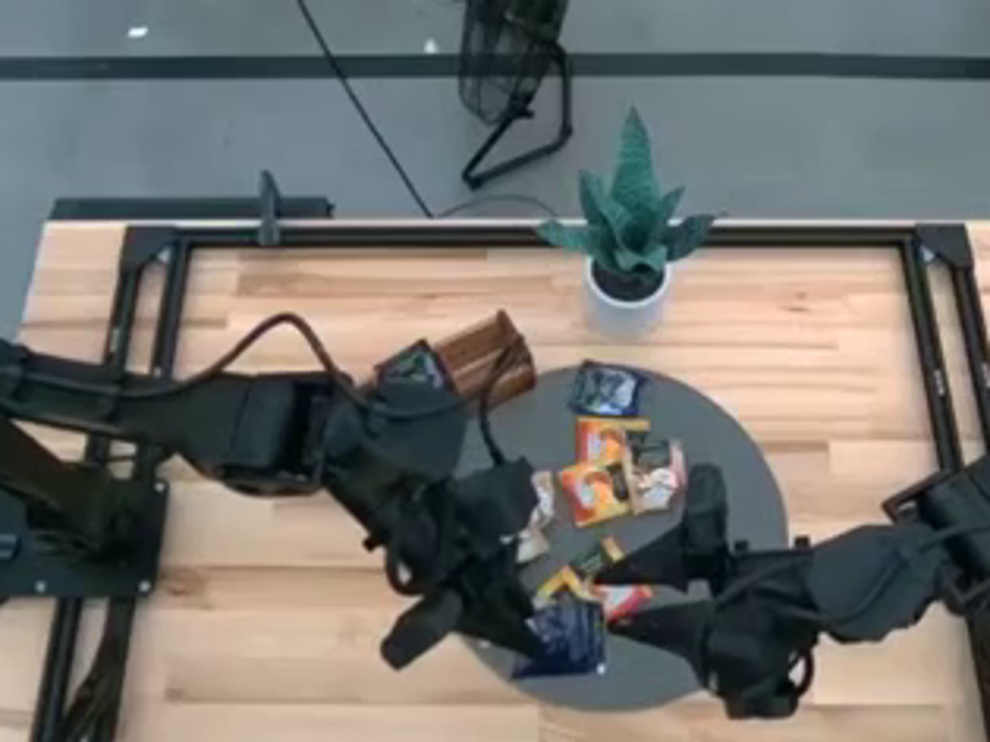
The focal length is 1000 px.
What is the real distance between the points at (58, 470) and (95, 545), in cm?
9.7
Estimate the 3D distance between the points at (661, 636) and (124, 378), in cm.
39.8
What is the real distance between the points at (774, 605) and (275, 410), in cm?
34.1
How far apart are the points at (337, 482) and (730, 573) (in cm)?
26.5
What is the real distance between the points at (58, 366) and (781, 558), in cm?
48.4
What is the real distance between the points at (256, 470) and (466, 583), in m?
0.154
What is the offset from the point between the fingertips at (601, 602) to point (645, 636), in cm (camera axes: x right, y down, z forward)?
3.0, 2.2, -0.7
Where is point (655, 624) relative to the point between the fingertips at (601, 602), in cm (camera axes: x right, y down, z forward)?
3.8, 1.6, 0.2
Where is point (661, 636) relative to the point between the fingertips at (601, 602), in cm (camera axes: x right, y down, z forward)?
4.1, 2.2, -1.0
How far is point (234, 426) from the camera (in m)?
0.640
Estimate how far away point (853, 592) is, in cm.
55.6
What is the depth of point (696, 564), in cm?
64.2
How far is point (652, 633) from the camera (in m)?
0.695
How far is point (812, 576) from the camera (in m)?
0.636
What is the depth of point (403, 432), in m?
0.601
